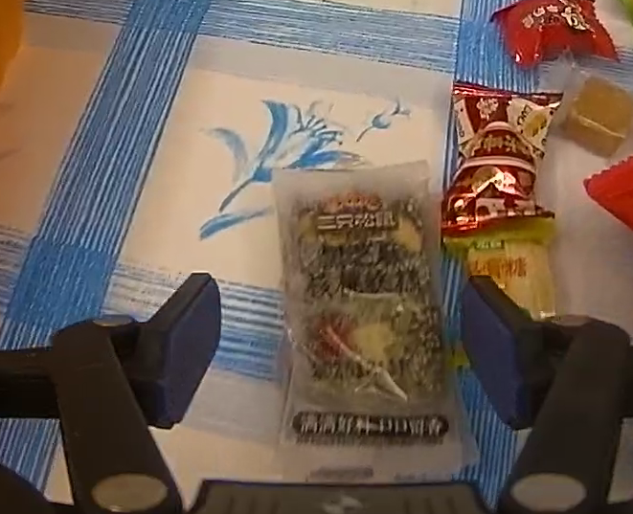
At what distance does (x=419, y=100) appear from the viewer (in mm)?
219

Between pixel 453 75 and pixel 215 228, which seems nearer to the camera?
pixel 215 228

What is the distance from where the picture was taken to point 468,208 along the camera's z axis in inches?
7.64

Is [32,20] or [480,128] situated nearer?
[480,128]

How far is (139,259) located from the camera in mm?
197

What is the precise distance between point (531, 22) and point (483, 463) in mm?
140

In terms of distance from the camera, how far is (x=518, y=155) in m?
0.19

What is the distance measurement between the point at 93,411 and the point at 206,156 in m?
0.14

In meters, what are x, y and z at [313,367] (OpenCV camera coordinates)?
(-0.001, 0.026, 0.164)

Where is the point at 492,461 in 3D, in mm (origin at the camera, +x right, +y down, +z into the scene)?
(43, 53, 171)

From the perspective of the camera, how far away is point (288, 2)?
23.5 cm

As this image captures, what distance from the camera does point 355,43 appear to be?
0.23 meters

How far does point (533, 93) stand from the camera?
0.677 feet

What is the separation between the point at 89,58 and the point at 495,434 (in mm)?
172

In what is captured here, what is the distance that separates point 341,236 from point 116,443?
110mm

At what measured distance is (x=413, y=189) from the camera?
0.640 ft

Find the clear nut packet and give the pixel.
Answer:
[367, 314]

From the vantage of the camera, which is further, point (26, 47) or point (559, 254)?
point (26, 47)
